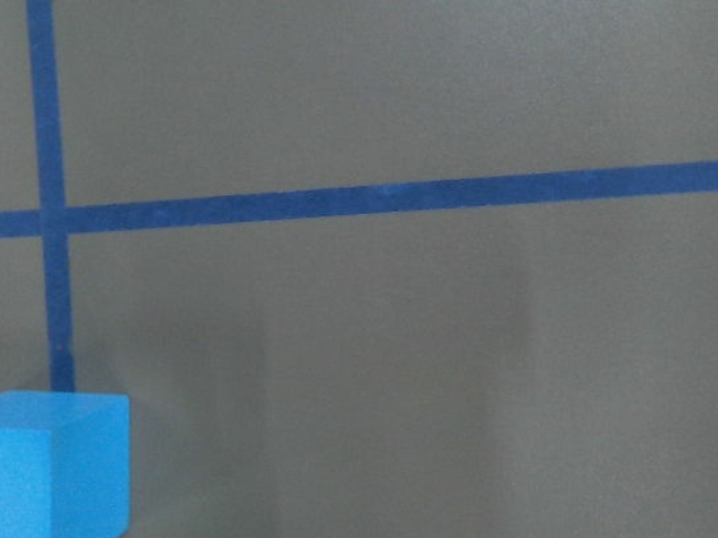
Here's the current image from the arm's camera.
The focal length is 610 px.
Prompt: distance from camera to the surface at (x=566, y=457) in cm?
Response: roughly 21.1 centimeters

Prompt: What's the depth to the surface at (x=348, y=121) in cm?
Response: roughly 21.6 centimeters

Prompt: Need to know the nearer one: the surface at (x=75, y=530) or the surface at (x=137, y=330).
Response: the surface at (x=75, y=530)

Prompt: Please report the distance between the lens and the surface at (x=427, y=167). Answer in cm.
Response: roughly 21.4 centimeters

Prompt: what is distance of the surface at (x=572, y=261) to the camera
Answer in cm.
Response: roughly 20.9 centimeters

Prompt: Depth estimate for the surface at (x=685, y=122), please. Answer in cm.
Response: roughly 20.5 centimeters

